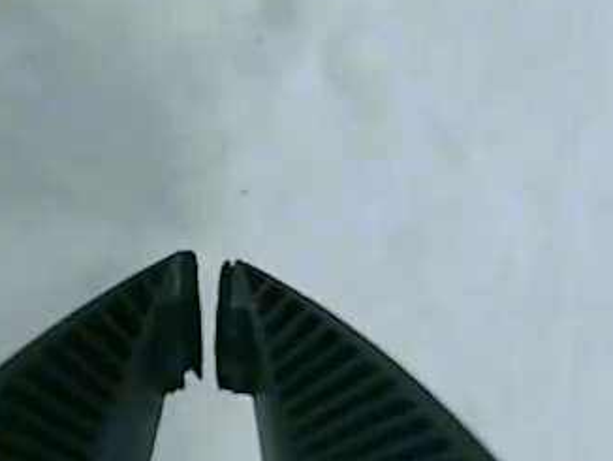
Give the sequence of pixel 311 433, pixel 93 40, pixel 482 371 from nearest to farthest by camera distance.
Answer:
pixel 311 433
pixel 93 40
pixel 482 371

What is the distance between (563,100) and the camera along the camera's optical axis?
0.440 feet

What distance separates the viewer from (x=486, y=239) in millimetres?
141

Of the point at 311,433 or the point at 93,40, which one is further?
the point at 93,40

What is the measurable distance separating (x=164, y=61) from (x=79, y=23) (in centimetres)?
1.4

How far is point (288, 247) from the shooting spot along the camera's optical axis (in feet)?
0.458

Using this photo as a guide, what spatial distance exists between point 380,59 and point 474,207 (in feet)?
0.095

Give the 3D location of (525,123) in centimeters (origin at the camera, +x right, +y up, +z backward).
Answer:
(3.4, 1.7, -13.5)

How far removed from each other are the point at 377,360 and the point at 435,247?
0.040 meters

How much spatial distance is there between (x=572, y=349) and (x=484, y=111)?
4.4 centimetres

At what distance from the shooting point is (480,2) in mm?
128

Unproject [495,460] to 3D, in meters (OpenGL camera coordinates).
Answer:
(0.019, -0.024, -0.092)

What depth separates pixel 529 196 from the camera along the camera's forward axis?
13.9cm

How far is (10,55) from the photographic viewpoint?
0.126 m

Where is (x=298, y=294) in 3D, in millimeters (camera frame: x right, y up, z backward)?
(-1, -9, -118)

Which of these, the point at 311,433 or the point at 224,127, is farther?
the point at 224,127

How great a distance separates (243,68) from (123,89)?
19 mm

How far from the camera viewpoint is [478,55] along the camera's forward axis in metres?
0.131

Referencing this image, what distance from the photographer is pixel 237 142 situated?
13.3cm

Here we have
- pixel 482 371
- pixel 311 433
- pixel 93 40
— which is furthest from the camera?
pixel 482 371

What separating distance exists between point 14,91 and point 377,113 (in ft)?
0.186

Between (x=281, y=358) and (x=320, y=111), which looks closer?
(x=281, y=358)

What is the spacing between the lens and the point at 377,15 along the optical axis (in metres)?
0.128
